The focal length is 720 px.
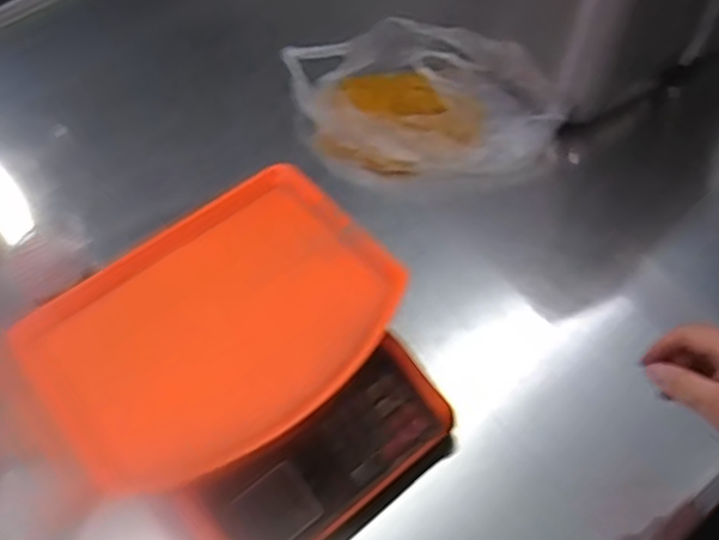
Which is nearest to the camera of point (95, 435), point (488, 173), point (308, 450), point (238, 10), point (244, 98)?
point (95, 435)

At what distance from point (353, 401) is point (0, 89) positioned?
1491 mm

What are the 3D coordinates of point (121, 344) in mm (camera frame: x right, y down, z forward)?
(-188, 59, 567)

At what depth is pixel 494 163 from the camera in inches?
31.09

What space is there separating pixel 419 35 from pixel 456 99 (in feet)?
0.28

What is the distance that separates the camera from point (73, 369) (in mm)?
546

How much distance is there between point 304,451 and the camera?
22.62 inches

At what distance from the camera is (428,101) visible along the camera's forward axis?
824mm

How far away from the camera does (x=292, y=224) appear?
0.64 meters

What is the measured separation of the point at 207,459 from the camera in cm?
52.5

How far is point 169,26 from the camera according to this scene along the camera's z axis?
5.331 feet

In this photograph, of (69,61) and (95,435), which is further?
(69,61)

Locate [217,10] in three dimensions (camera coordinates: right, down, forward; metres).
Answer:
(-0.318, -0.580, 1.604)

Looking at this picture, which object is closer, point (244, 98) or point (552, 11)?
point (552, 11)

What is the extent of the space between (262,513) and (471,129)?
47.7 centimetres

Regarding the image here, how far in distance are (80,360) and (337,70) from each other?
0.47 metres

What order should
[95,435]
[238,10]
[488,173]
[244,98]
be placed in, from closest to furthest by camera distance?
[95,435] → [488,173] → [244,98] → [238,10]

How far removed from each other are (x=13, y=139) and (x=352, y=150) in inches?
51.10

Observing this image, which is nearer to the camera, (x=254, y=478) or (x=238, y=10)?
(x=254, y=478)

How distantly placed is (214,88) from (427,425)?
1.764 ft

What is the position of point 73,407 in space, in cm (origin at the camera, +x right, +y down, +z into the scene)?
(-21.0, 10.1, 52.8)

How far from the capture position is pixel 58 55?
1.65 m

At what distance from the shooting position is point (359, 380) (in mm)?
593
